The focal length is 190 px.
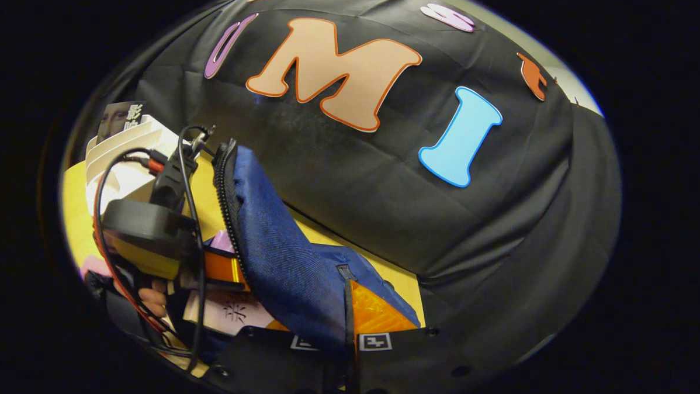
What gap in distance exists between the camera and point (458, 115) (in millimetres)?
388

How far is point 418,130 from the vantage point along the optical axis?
41.4 centimetres

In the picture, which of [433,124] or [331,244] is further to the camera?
[331,244]

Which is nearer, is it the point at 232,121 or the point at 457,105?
the point at 457,105

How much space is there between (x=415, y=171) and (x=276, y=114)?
15.81 inches

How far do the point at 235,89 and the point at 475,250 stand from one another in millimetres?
961

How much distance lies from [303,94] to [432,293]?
87.0 centimetres

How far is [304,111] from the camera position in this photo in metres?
0.414

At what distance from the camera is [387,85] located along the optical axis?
0.365m

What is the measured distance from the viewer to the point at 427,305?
61.0 cm

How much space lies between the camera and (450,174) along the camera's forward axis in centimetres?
44.3

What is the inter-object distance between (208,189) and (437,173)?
634 mm

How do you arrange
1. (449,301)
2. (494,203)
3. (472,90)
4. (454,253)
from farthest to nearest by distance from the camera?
(449,301)
(454,253)
(494,203)
(472,90)

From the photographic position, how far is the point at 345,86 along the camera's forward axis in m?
0.370

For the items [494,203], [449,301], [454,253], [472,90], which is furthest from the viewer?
[449,301]

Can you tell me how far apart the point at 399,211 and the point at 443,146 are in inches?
9.09

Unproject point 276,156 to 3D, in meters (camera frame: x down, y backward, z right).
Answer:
(-0.129, -0.477, -0.201)

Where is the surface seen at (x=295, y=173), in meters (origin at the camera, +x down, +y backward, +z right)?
(-0.074, -0.493, -0.149)

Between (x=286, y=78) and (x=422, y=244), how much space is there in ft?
2.137

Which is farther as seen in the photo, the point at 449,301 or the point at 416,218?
the point at 449,301

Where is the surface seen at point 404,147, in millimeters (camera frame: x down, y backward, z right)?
(-138, -433, 135)

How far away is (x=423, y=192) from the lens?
1.536 ft

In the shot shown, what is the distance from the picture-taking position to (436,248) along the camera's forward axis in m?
0.530
